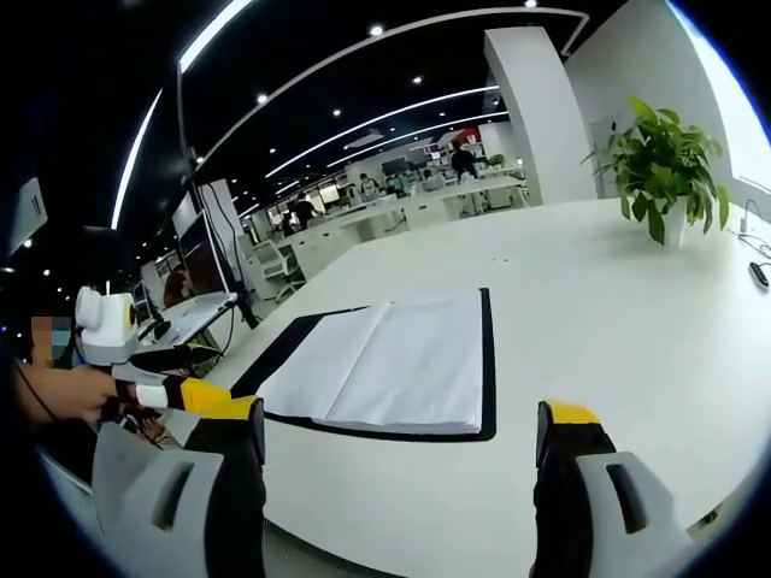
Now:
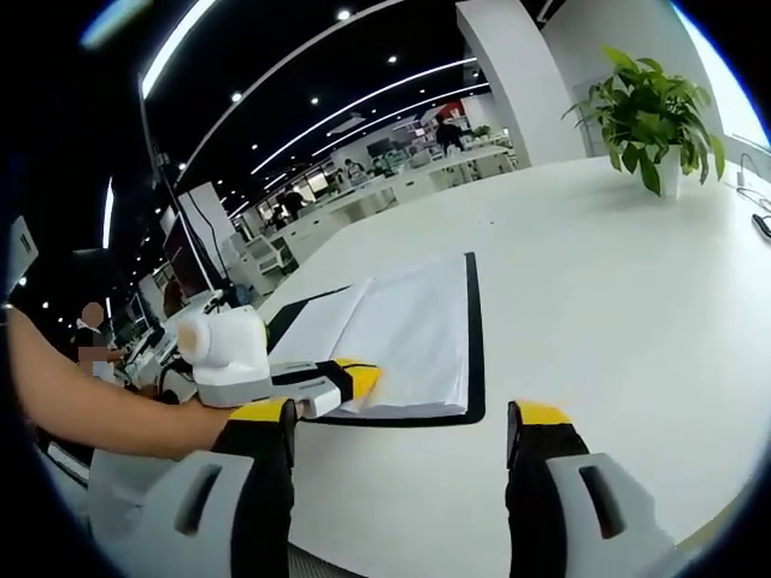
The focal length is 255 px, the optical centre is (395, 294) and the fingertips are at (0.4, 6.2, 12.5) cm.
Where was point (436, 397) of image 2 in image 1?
[453, 417]
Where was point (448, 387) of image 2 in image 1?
[464, 408]
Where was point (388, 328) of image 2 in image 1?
[407, 352]
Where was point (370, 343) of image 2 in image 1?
[390, 365]
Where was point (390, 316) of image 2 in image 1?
[409, 341]
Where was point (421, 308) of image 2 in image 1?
[438, 337]
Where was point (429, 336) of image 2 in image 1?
[447, 363]
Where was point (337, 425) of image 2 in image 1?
[356, 437]
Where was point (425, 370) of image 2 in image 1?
[443, 393]
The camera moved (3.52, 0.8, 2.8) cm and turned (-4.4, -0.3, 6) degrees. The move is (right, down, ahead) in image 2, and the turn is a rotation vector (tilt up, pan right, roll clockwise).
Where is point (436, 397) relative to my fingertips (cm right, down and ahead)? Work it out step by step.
In image 1: (453, 417)
Lens distortion: too large to triangulate
Estimated depth ≈ 20.6 cm
Right of the camera ≈ 3.5 cm
Down from the camera ≈ 9.0 cm
Offset = (right, down, depth) - fingertips = (3.5, 9.0, 20.6) - (0.4, 6.2, 12.5) = (3.1, 2.8, 8.1) cm
Between the fingers? no
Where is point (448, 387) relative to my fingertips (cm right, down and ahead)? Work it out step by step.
In image 1: (464, 408)
Lens distortion: too large to triangulate
Estimated depth ≈ 21.1 cm
Right of the camera ≈ 4.7 cm
Down from the camera ≈ 8.2 cm
Offset = (right, down, depth) - fingertips = (4.7, 8.2, 21.1) - (0.4, 6.2, 12.5) = (4.3, 2.0, 8.6) cm
Between the fingers? no
